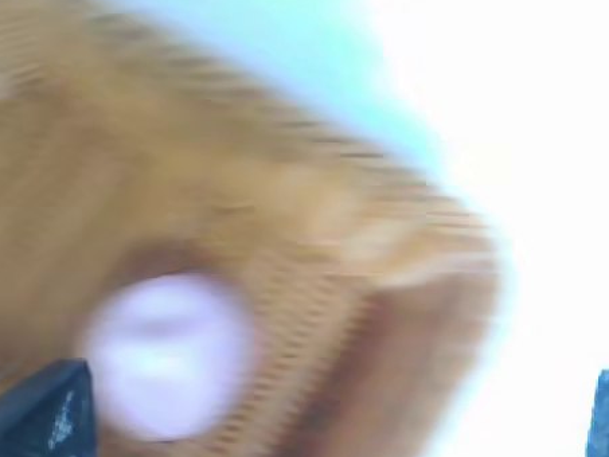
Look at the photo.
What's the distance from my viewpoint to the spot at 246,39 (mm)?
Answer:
Maybe 297 millimeters.
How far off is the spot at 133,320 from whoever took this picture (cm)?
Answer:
Close to 28.4 centimeters.
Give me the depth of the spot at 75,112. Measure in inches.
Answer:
It's roughly 11.5 inches from the lens.
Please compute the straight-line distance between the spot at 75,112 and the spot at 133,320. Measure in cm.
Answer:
Close to 8.9 centimeters.
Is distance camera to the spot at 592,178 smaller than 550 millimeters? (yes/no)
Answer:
Yes.
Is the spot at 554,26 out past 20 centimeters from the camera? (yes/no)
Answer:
Yes.
